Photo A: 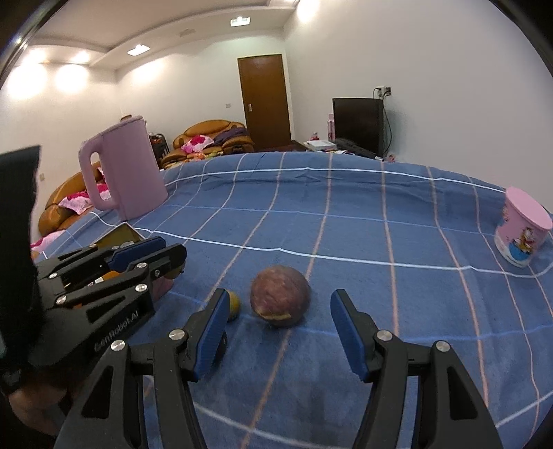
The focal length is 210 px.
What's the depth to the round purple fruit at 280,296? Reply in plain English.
Approximately 14.6 cm.
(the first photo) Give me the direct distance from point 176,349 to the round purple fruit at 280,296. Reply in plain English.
Around 9.0 cm.
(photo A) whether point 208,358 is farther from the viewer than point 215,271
No
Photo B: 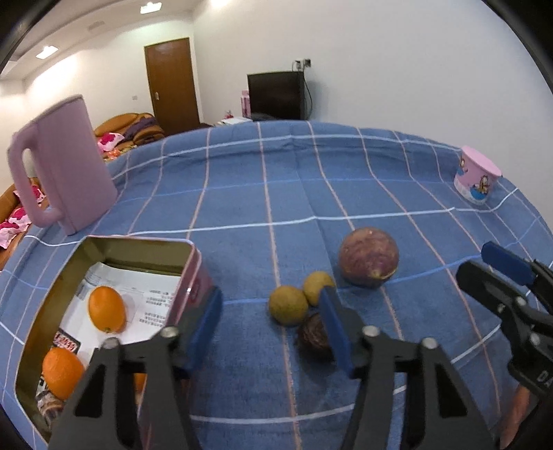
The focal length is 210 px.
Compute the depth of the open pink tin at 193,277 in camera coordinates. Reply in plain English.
Somewhere near 13.3 cm.
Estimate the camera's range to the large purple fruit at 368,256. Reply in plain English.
It's 14.0 cm away.
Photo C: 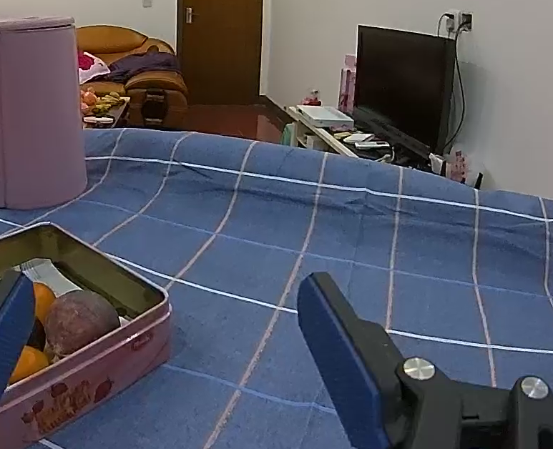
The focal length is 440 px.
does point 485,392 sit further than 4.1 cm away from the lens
Yes
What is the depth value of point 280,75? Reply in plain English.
Somewhere near 404.3 cm.
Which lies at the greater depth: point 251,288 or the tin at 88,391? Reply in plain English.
Point 251,288 sits farther back.
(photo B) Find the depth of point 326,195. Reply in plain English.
Estimated at 26.7 cm.
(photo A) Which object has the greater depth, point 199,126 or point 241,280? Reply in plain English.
Probably point 199,126.
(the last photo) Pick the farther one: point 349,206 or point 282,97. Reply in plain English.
It would be point 282,97.
